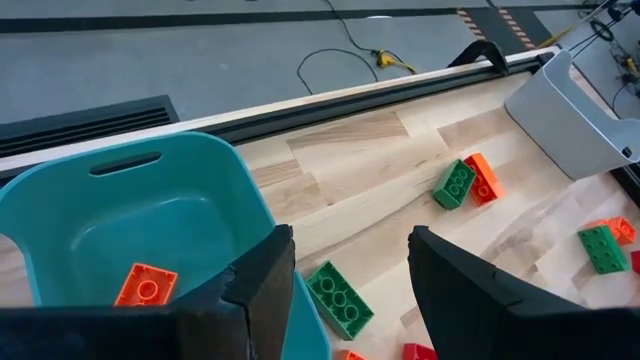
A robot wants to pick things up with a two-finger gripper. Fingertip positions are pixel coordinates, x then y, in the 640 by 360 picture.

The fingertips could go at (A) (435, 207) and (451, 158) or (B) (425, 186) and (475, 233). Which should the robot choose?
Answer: A

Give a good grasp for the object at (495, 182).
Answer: [[444, 158], [467, 204]]

